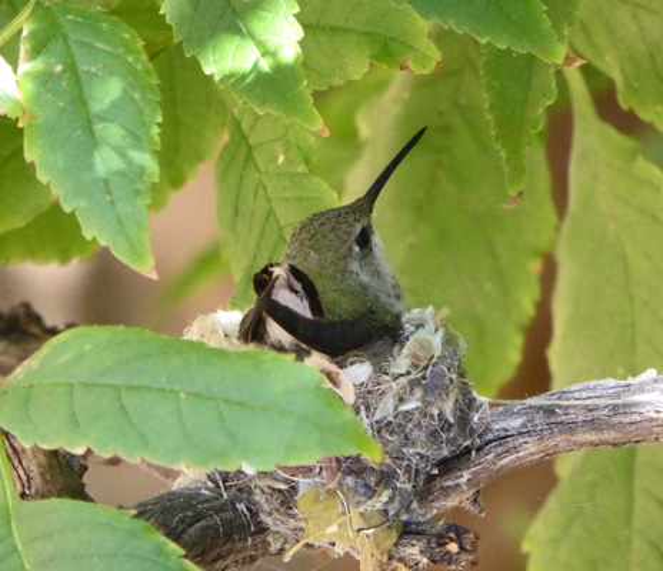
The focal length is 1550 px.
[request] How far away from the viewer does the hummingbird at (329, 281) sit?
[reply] 13.6 in
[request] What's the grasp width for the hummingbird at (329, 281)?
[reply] 1.2 in
